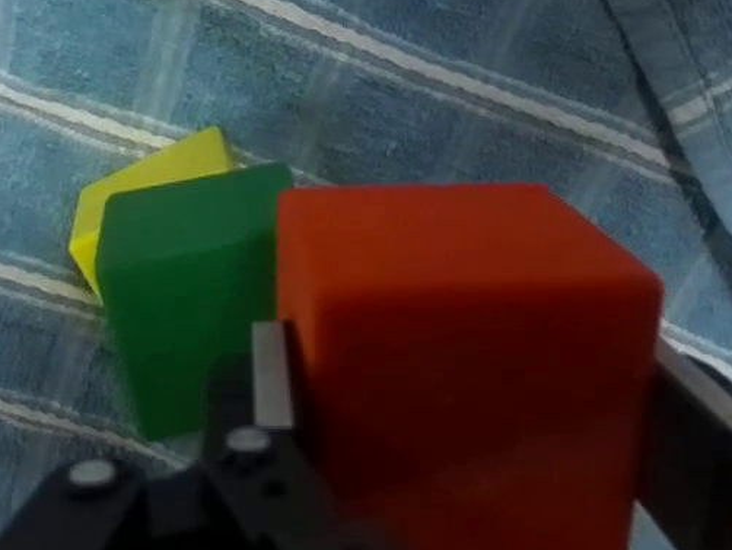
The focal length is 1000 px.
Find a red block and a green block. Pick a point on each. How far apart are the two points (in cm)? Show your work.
Red block: at (473, 307), depth: about 13.8 cm
Green block: at (187, 234), depth: about 23.1 cm
Gap across the image: about 4.7 cm
Depth gap = 23.1 - 13.8 = 9.3 cm
Distance = sqrt(gap across the image^2 + depth gap^2) = sqrt(4.7^2 + 9.3^2) = 10.4 cm
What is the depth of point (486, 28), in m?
0.30
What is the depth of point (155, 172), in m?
0.30
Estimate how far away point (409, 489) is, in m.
0.15
